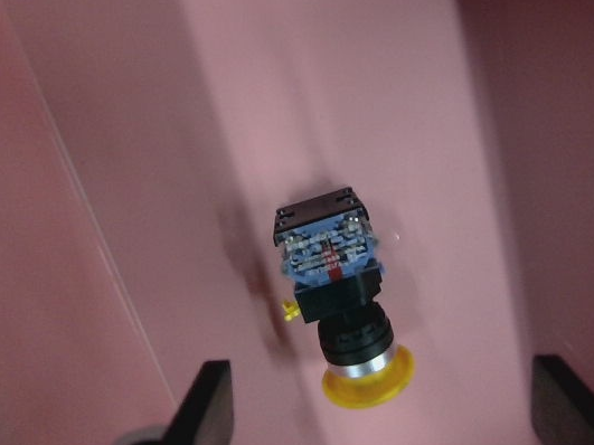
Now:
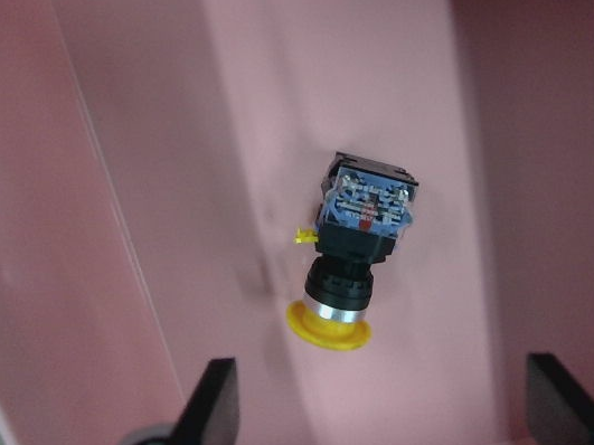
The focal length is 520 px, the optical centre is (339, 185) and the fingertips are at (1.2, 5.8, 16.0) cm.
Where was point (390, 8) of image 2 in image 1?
[395, 16]
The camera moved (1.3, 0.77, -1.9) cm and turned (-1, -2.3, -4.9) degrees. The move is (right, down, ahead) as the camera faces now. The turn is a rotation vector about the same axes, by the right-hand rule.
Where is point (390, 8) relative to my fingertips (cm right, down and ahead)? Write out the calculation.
In image 1: (395, 16)
Lens distortion: small
Corrected for the turn = (395, 16) rotated by (1, 2.3, 4.9) degrees = (431, 11)
Disparity in x = 431 - 390 = 41 px
Pixels from centre = 431 - 339 = 92 px
Depth = (focal length * move right - pixels from centre * move ahead) / disparity = (520 * 1.3 - 92 * (-1.9)) / 41 = (676 - (-174.8)) / 41 = 850.8 / 41 = 20.8 cm
Right of the camera = (x - centre x) * depth / focal length = (390 - 339) * 20.8 / 520 = 2.0 cm
Down from the camera = (y - centre y) * depth / focal length = (8 - 185) * 20.8 / 520 = -7.1 cm
Offset = (right, down, depth) - fingertips = (2.0, -7.1, 20.8) - (1.2, 5.8, 16.0) = (0.8, -12.9, 4.8) cm
Between the fingers? no
